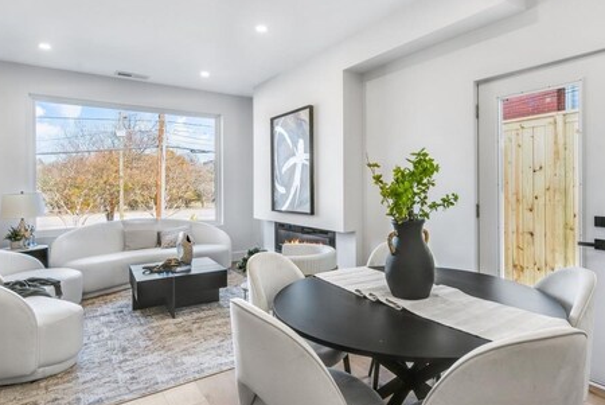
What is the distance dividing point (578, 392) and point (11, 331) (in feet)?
9.76

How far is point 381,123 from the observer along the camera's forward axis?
12.4 feet

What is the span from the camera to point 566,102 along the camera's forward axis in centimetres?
226

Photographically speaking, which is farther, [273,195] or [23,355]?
[273,195]

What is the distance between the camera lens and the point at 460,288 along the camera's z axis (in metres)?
1.80

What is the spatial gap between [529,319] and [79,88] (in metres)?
5.71

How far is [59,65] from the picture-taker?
497 cm

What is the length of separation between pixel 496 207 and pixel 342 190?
1.61 m

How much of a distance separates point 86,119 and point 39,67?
757 millimetres

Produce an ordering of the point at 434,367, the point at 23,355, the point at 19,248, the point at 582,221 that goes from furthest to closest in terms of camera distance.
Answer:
the point at 19,248, the point at 23,355, the point at 582,221, the point at 434,367

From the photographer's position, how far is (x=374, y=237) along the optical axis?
12.9 ft

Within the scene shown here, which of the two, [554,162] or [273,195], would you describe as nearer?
[554,162]

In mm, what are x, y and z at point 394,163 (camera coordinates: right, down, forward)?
(898, -377, 3612)

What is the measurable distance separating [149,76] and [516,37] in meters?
4.58

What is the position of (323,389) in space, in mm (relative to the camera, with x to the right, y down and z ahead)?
(68, 540, 1143)

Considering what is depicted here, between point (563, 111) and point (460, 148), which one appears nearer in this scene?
point (563, 111)

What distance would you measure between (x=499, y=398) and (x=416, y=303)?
2.39 feet

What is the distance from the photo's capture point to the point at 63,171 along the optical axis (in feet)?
17.6

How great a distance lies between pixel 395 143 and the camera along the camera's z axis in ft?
11.8

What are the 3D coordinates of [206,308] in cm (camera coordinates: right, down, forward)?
(-93, 106, 406)

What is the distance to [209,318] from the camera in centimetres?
379

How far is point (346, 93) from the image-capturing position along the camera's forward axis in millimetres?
3918

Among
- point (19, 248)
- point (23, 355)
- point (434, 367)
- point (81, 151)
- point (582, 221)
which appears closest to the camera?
point (434, 367)
